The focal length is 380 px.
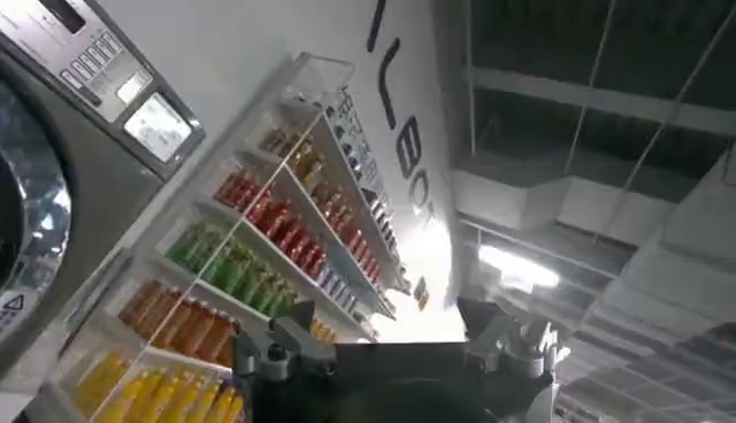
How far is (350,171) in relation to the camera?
2.15 metres

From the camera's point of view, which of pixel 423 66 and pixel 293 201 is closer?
pixel 293 201

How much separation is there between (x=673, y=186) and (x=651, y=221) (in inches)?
17.36

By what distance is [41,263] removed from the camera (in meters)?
0.59

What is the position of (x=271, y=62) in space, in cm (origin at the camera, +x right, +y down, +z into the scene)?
(-49.4, -76.8, 186.5)

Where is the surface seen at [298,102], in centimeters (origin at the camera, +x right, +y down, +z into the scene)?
(-34.8, -54.5, 178.8)

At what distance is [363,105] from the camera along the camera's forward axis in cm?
267.6

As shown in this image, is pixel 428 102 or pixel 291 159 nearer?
pixel 291 159

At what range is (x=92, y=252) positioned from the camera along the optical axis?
2.140 feet

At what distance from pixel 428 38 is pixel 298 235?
2.01 metres

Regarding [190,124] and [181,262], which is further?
[181,262]

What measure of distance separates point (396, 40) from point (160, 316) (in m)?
2.30

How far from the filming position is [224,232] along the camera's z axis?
5.562 ft

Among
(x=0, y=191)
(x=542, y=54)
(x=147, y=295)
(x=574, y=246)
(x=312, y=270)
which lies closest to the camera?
(x=0, y=191)

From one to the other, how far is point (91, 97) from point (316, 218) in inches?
63.56

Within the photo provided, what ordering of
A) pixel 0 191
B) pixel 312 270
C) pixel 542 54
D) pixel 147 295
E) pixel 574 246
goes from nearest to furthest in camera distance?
pixel 0 191 < pixel 147 295 < pixel 312 270 < pixel 542 54 < pixel 574 246

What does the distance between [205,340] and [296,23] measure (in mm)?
1608

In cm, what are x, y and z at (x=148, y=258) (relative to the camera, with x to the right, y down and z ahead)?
(-96.3, 16.8, 162.9)

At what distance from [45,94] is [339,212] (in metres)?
1.78

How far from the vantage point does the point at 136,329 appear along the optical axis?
1.51 metres

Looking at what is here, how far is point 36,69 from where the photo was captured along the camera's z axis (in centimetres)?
50.6

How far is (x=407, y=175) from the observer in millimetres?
3724

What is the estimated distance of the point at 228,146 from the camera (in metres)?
1.79
